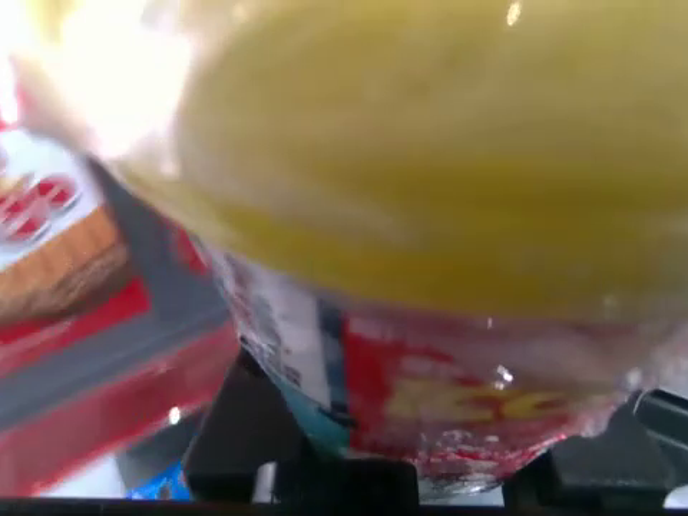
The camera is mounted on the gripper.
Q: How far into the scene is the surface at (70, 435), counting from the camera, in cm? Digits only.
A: 23.6
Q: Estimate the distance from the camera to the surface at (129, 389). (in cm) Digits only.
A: 24.8
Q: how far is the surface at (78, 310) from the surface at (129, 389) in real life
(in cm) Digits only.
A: 5.2
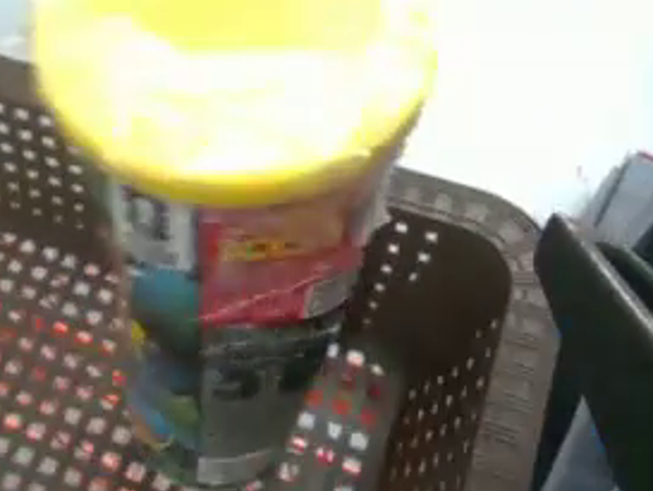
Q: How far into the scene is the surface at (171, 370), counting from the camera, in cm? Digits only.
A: 19.1
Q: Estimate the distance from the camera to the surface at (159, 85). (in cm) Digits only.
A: 13.0
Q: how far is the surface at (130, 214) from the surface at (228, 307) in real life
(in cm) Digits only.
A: 3.3
